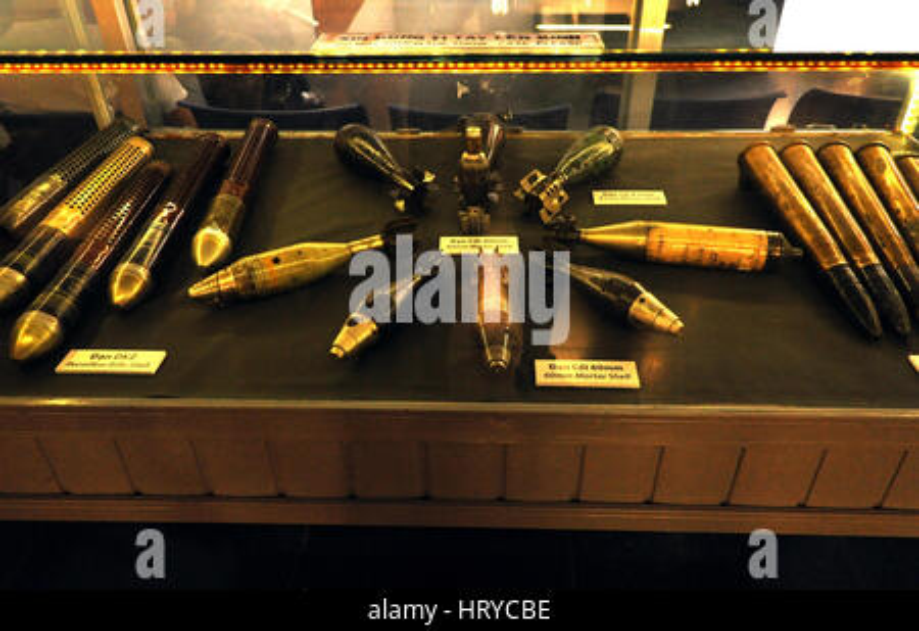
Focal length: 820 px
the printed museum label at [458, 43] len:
45 centimetres
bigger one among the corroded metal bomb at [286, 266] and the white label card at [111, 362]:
the corroded metal bomb
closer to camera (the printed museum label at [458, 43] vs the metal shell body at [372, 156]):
the printed museum label
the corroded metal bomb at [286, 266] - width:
7 centimetres
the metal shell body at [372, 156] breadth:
7 centimetres
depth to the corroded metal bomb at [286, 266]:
125 centimetres
